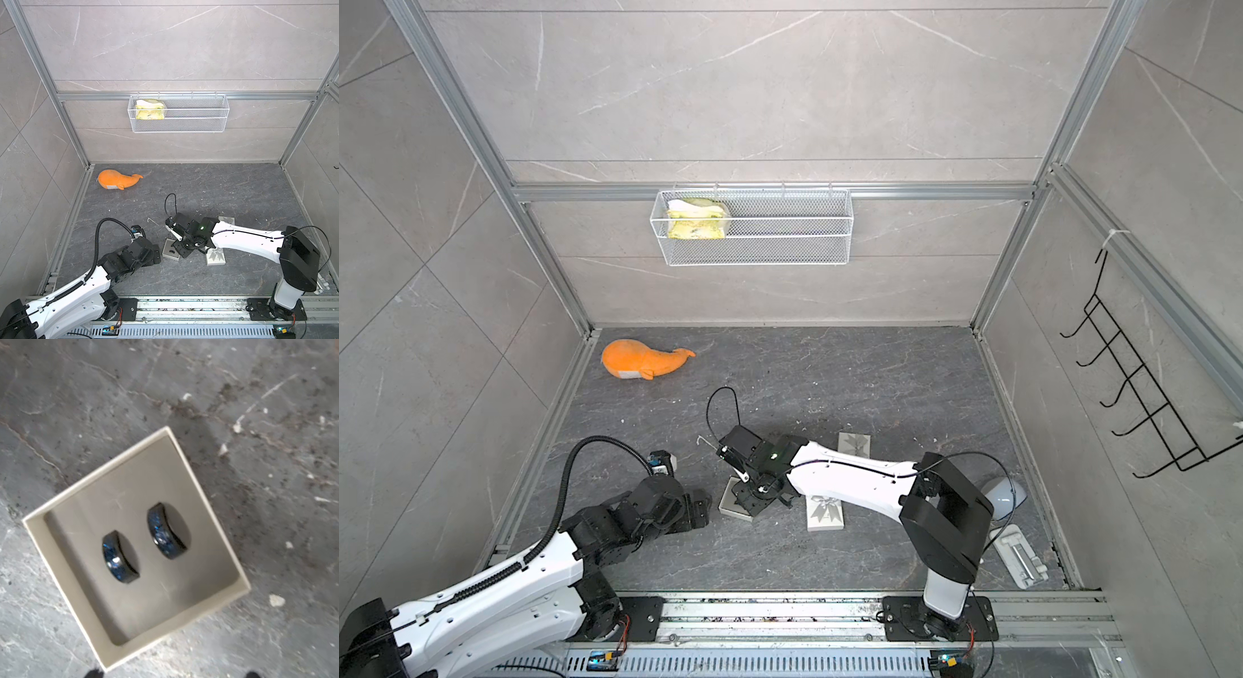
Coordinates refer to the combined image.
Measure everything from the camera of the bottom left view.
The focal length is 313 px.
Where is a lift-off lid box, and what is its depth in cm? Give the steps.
Position in the image: (72, 587)
Edge pixels: (94, 471), (180, 628)
Apparent size = √((180 - 94)² + (628 - 471)²) = 179 px
Actual size ≈ 8.4 cm
Depth = focal length × actual size / apparent size = 313 × 8.4 / 179 = 14.7 cm
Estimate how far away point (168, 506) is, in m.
0.156
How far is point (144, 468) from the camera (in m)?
0.155
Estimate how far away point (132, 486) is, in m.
0.156
